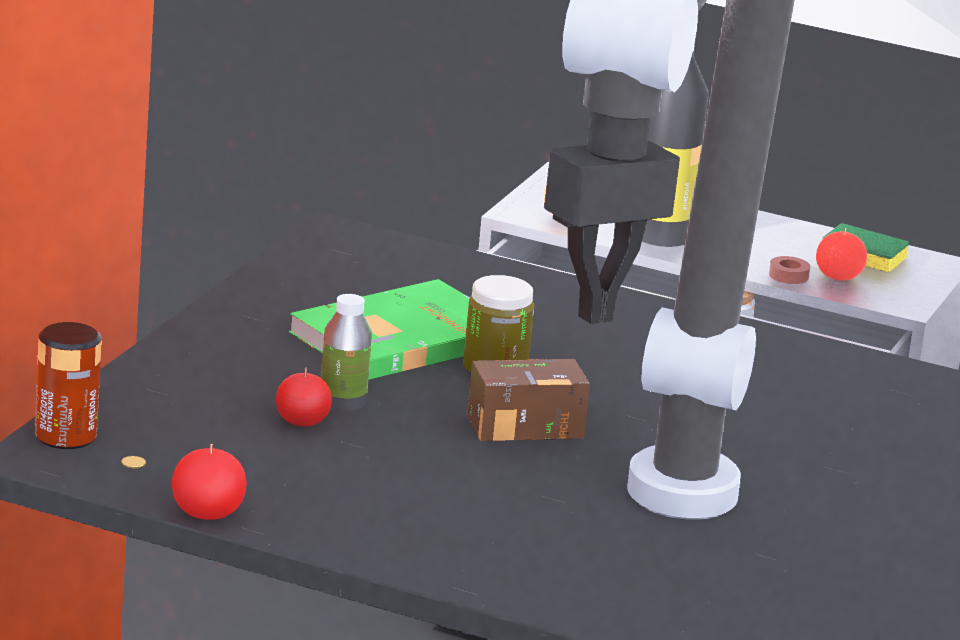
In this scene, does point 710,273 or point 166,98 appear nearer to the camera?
point 710,273

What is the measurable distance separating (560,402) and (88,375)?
0.519m

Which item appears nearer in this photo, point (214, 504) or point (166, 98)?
point (214, 504)

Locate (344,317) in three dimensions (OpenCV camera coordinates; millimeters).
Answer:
(-148, -3, 3846)

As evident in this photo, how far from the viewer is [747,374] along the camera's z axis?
3.706 metres

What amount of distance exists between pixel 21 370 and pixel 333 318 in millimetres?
604

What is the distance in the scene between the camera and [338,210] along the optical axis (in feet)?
22.649

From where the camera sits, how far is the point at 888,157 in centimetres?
743.9

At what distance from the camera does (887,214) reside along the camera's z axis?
7.138 meters

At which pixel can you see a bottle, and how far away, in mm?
[347,354], 3850 mm

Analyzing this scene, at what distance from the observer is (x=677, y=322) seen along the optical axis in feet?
12.034

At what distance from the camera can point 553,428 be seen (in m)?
3.850

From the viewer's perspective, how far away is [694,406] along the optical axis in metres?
3.677

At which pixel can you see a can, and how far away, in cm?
(67, 385), 369.7 cm

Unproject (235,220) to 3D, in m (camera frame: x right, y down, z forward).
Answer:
(-0.473, -0.193, 6.811)

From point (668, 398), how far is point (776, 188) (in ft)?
11.704

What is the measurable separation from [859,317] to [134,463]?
1.646 meters

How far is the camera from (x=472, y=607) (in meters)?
3.490

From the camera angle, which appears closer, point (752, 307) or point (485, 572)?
point (485, 572)
